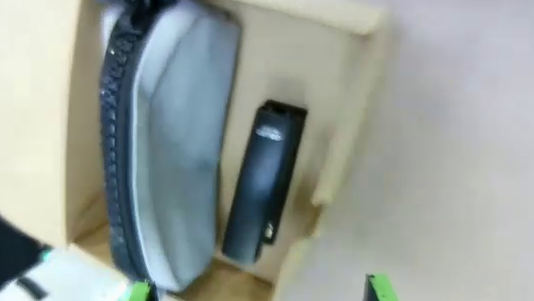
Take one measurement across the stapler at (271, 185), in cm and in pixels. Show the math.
True size ≈ 3.5 cm
Edges: (239, 178), (289, 190)
Size in pixels = √((289 − 239)² + (190 − 178)²) = 51 px
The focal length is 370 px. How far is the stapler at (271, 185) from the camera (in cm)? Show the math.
Distance from the camera = focal length × true size / size in pixels = 370 × 3.5 / 51 = 25.4 cm
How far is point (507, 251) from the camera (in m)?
0.23
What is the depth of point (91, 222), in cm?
31.1
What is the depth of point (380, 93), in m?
0.23
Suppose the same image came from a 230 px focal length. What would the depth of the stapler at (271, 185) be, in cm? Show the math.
Distance from the camera = focal length × true size / size in pixels = 230 × 3.5 / 51 = 15.8 cm
